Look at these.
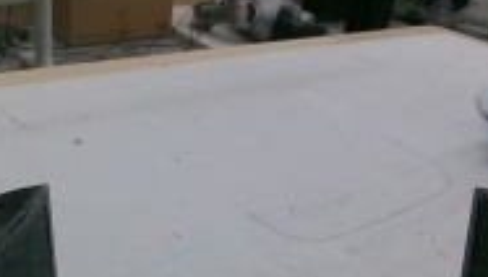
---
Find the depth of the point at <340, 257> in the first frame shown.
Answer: 257 mm
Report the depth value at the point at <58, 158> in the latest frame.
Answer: 297 mm
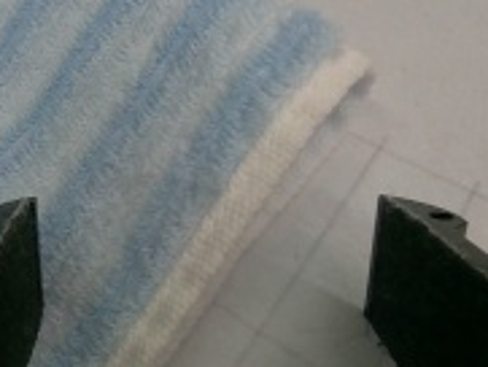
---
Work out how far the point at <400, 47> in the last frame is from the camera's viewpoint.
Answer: 144 mm
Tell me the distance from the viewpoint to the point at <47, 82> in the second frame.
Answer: 125 mm
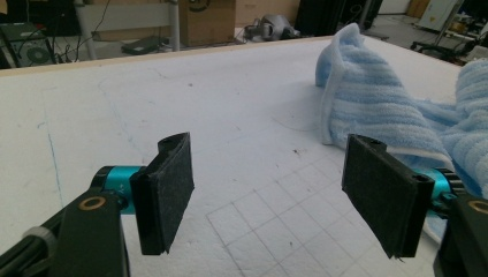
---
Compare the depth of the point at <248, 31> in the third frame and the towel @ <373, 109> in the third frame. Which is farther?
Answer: the point at <248, 31> in the third frame
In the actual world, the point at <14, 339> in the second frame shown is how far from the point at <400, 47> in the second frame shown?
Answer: 109 mm
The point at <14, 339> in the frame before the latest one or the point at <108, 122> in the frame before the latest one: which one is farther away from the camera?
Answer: the point at <108, 122> in the frame before the latest one
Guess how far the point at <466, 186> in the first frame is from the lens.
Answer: 347 mm
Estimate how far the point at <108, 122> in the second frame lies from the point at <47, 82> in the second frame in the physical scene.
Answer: 19 mm
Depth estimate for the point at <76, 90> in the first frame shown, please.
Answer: 385 mm
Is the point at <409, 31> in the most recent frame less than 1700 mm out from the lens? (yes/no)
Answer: no
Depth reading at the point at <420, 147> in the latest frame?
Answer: 190 mm
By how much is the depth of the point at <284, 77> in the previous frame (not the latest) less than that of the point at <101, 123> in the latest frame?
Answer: 96 mm
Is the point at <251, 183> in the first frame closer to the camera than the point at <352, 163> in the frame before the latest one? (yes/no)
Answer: no
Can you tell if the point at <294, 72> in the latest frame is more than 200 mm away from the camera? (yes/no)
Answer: yes
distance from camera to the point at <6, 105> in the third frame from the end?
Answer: 345 mm
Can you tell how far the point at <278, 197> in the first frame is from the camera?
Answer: 298 mm
